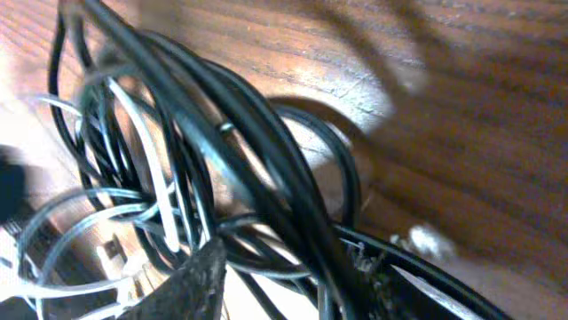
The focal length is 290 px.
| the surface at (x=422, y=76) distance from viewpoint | 0.066 m |
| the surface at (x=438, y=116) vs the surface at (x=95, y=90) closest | the surface at (x=438, y=116) |
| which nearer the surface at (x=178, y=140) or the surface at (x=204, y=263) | the surface at (x=204, y=263) |
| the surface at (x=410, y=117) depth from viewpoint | 0.070 m |
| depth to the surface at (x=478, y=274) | 0.072 m |
